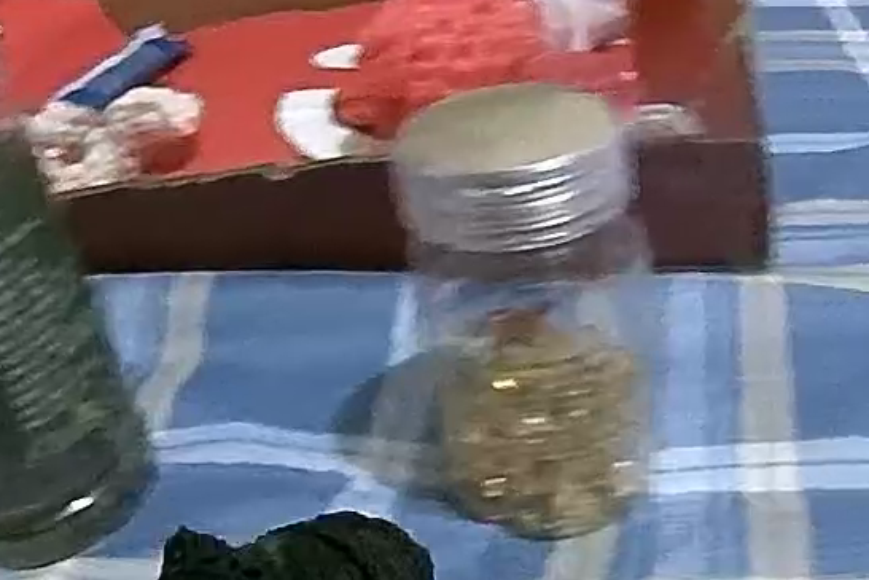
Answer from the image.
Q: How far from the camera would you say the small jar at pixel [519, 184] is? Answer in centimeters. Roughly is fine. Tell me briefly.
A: 15 centimetres, roughly.
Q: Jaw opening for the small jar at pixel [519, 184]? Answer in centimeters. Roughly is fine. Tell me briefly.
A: Just about 4 centimetres.
